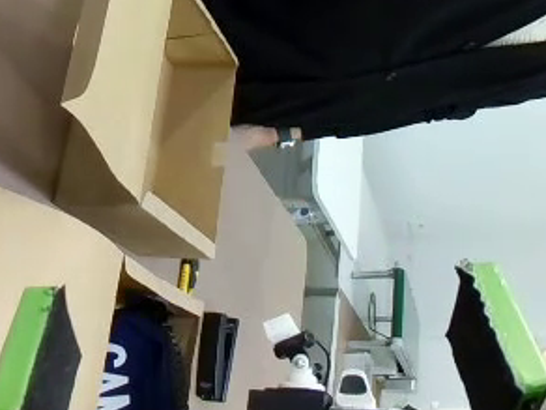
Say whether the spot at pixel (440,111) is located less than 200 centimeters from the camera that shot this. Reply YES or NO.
YES
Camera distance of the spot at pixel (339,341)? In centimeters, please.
221.5 centimeters
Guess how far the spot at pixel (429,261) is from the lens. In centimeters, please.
433.0 centimeters
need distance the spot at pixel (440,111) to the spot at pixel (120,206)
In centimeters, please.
60.5 centimeters
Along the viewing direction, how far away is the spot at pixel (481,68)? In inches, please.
36.5 inches
